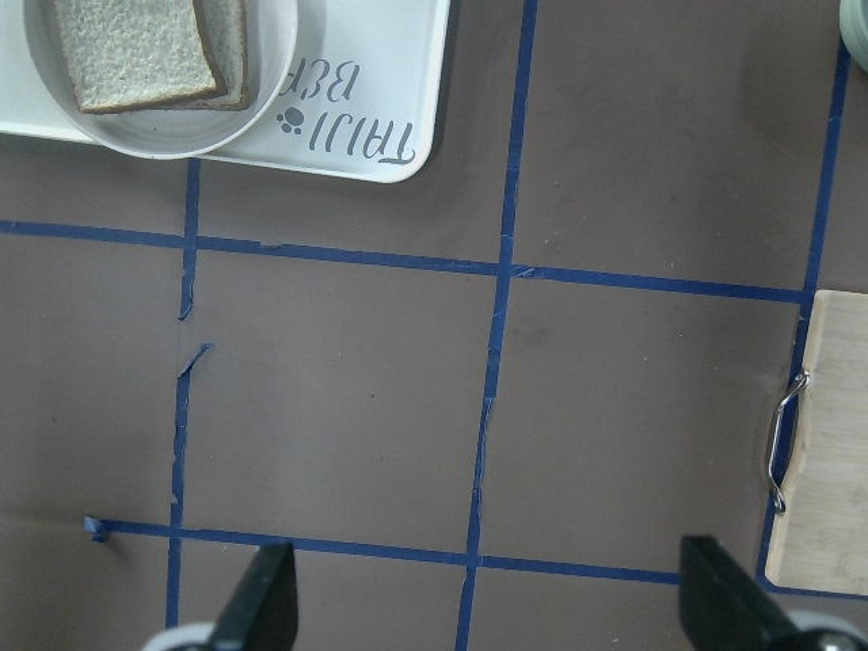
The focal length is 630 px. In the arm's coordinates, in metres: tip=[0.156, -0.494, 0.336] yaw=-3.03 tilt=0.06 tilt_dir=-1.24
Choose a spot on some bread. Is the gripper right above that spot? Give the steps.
Bread: at (133, 53)
Where the gripper would land: (459, 375)
Gap right in the picture ≈ -0.224 m
Gap up in the picture ≈ 0.236 m
Picture right, in the arm's axes = (cos(yaw), sin(yaw)) = (cos(-3.03), sin(-3.03)) = (-0.994, -0.111)
Picture up, in the arm's axes = (-sin(yaw), cos(yaw)) = (0.111, -0.994)
Move = gap right × picture right + gap up × picture up = -0.224 × (-0.994, -0.111) + 0.236 × (0.111, -0.994) = (0.249, -0.210) m
New position = tip + move = (0.156, -0.494) + (0.249, -0.210) = (0.405, -0.704) m
Length of the move = √(0.249² + (-0.210)²) = 0.326 m
Lined up (within 0.02 m)? 0.326 ≥ 0.02, so no
